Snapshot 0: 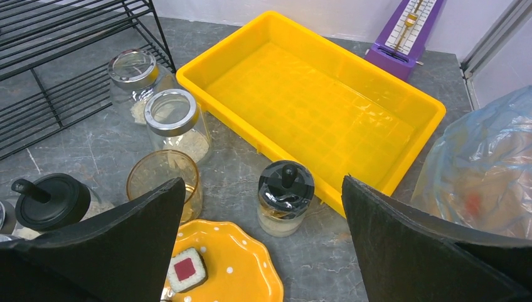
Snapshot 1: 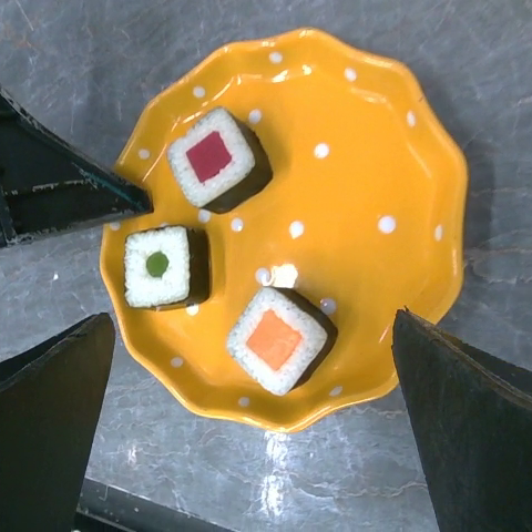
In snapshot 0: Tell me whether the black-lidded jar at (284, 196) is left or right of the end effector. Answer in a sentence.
Compared with the jaws, the black-lidded jar at (284, 196) is off to the right.
